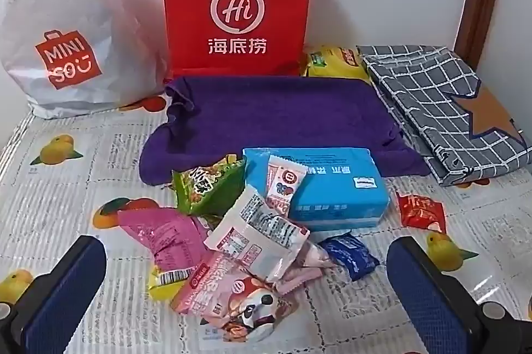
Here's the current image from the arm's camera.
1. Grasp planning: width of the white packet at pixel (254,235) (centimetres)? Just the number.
7.4
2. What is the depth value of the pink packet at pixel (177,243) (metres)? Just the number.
0.286
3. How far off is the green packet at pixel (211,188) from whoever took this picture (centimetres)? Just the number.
31.3
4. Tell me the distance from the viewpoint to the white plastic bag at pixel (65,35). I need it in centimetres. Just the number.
42.4
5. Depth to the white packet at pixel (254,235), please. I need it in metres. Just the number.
0.279
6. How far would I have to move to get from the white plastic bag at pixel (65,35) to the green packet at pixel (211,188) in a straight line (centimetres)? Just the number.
32.6
